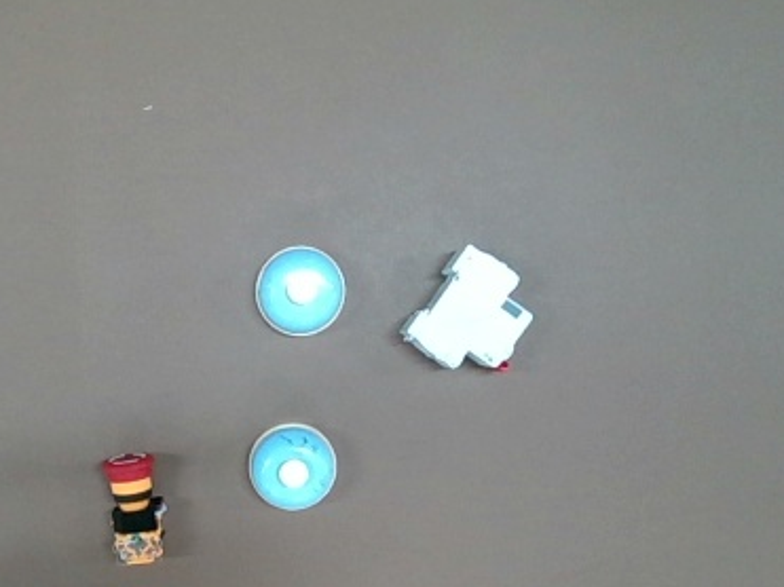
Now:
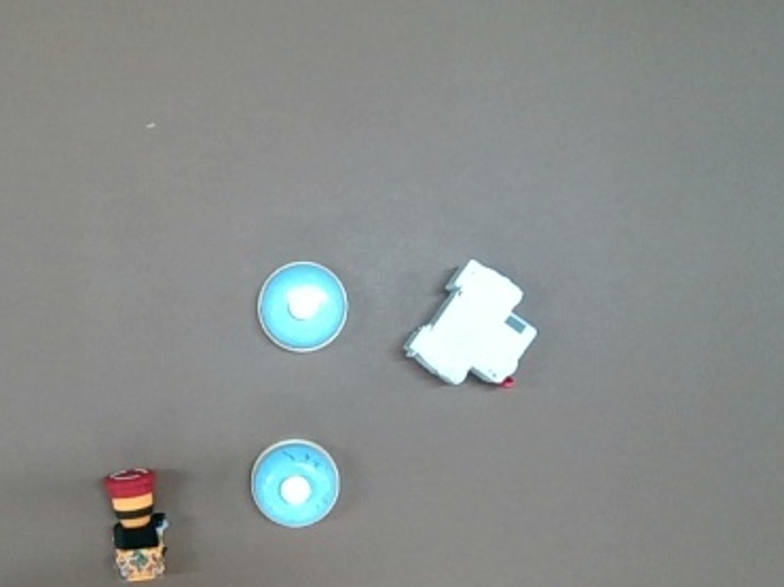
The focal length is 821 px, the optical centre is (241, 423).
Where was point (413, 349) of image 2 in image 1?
[410, 333]
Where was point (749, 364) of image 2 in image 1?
[740, 348]
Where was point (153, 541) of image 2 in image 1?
[151, 525]
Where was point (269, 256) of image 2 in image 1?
[267, 240]
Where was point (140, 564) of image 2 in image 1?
[139, 548]
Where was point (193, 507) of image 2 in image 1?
[191, 491]
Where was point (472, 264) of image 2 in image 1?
[469, 249]
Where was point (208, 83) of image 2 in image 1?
[205, 65]
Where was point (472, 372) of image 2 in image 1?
[468, 357]
